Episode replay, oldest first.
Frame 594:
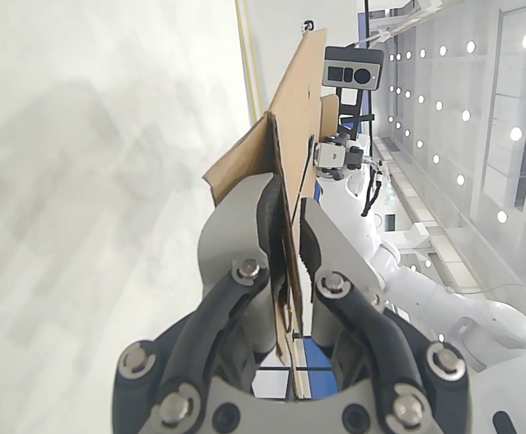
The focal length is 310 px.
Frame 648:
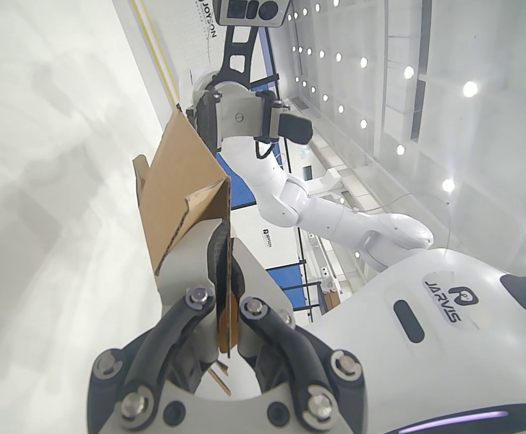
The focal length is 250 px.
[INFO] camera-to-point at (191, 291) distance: 8.4 cm
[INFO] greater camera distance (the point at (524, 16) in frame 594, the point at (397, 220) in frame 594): the point at (397, 220) in frame 594
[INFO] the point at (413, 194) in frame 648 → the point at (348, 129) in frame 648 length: 240.9 cm
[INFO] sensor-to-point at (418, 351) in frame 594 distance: 7.1 cm
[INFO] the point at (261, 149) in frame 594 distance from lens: 12.4 cm
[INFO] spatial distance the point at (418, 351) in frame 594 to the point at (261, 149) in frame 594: 8.8 cm
